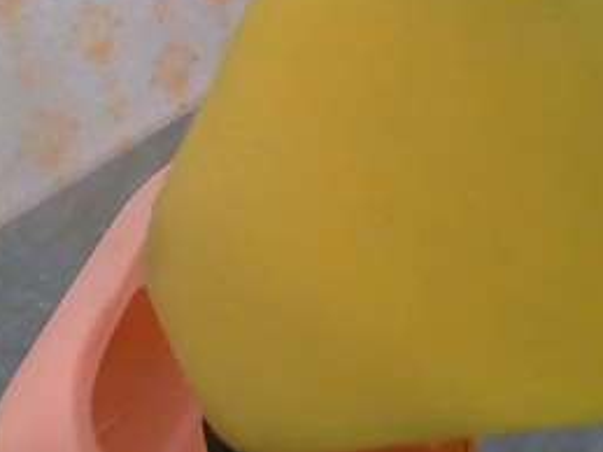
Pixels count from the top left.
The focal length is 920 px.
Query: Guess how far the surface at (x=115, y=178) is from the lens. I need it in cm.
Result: 74.1cm
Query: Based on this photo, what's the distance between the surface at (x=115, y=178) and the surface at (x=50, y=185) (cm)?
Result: 5.1cm
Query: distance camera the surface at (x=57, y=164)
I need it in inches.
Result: 29.3in
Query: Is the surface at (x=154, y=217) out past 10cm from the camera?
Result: no
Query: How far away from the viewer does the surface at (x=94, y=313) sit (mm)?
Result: 68mm
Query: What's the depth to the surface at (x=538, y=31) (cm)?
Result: 3.4cm
